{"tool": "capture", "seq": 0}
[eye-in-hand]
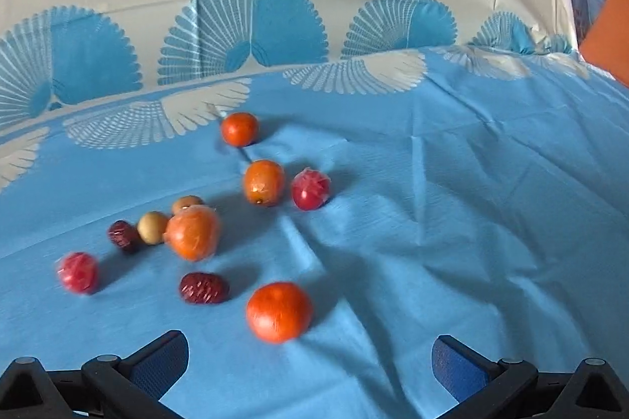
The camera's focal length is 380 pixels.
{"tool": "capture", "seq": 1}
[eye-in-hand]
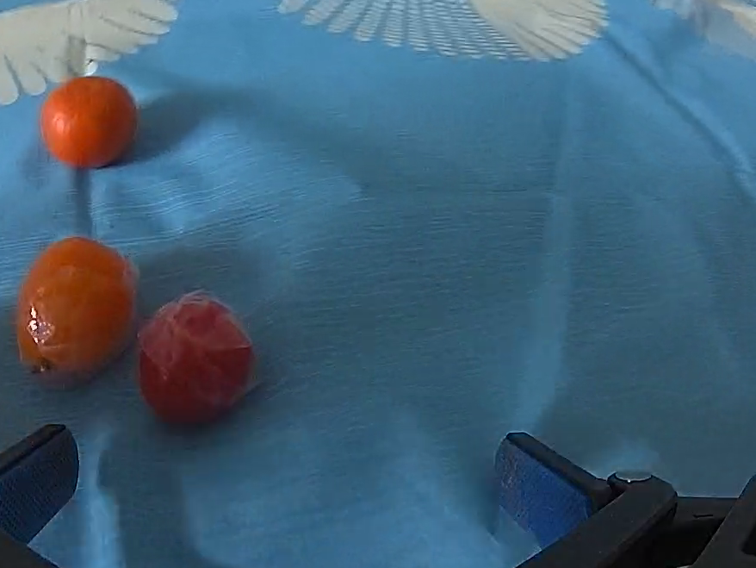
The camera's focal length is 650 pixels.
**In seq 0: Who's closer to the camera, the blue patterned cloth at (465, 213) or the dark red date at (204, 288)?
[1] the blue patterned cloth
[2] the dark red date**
2

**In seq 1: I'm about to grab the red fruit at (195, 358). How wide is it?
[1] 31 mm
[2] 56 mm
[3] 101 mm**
1

